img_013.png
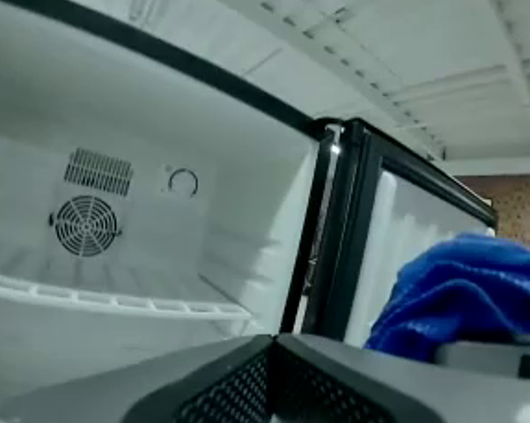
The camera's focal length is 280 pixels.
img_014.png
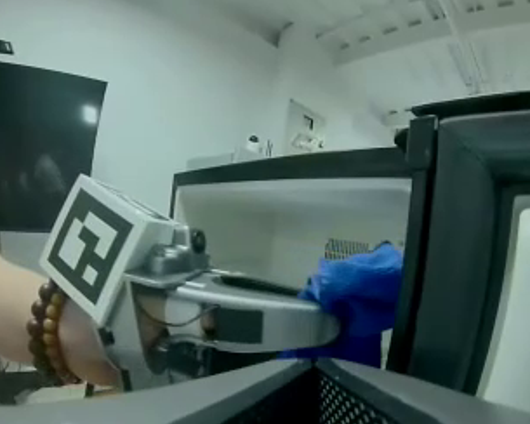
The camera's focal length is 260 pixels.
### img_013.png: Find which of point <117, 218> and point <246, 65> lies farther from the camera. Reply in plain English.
Point <246, 65> is the farther one.

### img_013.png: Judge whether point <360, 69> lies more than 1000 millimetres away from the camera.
Yes

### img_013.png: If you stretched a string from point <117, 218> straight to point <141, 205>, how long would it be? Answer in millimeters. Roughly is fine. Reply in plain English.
Around 39 millimetres.

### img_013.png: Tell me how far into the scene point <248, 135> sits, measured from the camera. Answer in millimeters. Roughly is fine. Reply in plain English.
Somewhere near 292 millimetres.

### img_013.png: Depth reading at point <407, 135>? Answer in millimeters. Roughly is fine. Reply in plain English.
The depth is 3420 millimetres.

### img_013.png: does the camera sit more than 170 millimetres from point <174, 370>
No

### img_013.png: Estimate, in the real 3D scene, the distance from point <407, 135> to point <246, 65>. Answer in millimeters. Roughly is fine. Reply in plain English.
Estimated: 2284 millimetres.

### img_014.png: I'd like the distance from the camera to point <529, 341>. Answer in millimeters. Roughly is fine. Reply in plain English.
46 millimetres.

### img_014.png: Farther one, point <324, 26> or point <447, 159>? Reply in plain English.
That's point <324, 26>.

